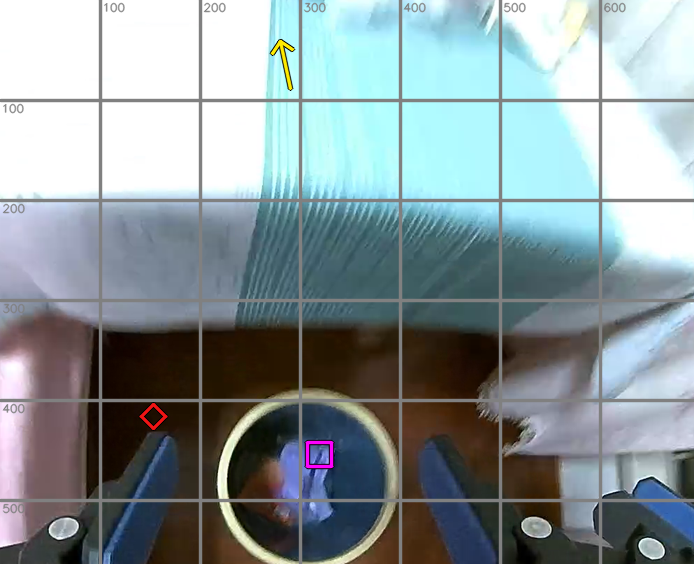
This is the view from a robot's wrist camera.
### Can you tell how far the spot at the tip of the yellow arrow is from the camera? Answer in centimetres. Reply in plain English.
The spot at the tip of the yellow arrow appears at a camera distance of 25.6 cm.

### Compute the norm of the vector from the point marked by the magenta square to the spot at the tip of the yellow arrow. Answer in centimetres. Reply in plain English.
distance from the point marked by the magenta square to the spot at the tip of the yellow arrow is roughly 65.7 cm

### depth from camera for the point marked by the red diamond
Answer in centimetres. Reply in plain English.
The point marked by the red diamond lies at roughly 71.9 cm from the camera.

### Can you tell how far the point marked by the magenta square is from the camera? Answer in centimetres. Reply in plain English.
Relative to the camera, the point marked by the magenta square sits at a depth of 71.7 cm.

